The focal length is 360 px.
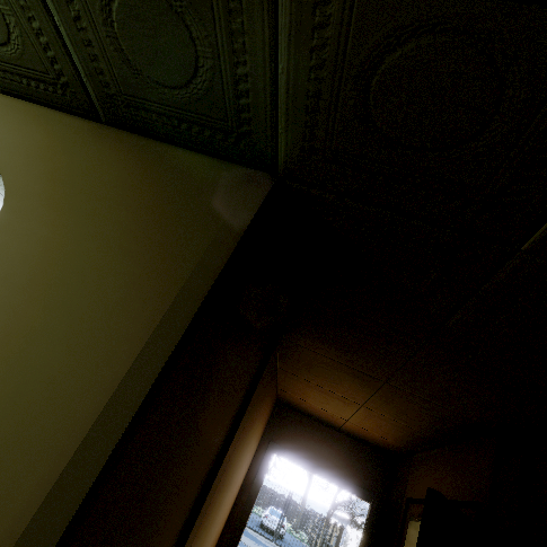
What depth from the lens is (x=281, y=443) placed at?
18.2 ft

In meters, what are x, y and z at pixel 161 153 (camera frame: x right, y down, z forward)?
(-0.55, -0.59, 1.72)

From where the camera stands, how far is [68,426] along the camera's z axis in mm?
1105

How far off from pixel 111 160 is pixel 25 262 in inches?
24.4

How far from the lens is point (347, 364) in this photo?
320 centimetres

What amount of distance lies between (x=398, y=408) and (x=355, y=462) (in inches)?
93.2

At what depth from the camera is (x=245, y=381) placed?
2684mm

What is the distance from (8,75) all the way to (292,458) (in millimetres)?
5503

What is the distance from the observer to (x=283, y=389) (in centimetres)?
501

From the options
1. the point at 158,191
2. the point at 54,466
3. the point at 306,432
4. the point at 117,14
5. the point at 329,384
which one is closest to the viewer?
the point at 54,466

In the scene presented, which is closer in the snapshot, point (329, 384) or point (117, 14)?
point (117, 14)

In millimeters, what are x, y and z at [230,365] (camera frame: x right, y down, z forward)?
(-252, 526, 2085)

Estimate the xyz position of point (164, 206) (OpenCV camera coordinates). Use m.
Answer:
(-0.48, -0.29, 1.55)

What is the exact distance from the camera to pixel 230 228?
4.87 feet

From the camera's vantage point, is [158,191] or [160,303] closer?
[160,303]

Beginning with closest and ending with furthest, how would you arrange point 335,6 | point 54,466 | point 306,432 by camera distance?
point 335,6 → point 54,466 → point 306,432

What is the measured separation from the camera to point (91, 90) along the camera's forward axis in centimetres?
166

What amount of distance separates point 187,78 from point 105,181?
0.62 metres

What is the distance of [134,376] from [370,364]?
7.26ft

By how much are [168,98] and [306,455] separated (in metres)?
5.33

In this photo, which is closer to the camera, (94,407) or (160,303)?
(94,407)

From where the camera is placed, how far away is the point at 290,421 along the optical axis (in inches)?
225

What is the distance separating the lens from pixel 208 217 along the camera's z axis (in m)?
1.52
